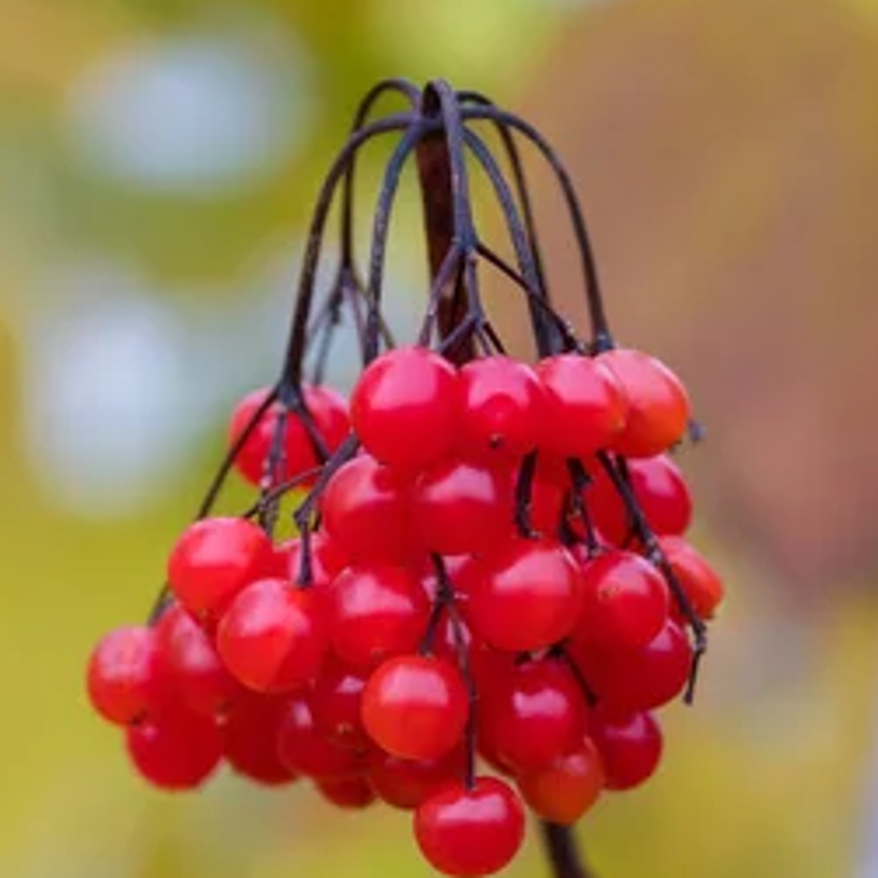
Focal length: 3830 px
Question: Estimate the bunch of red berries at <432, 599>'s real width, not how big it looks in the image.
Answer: 2.0 inches

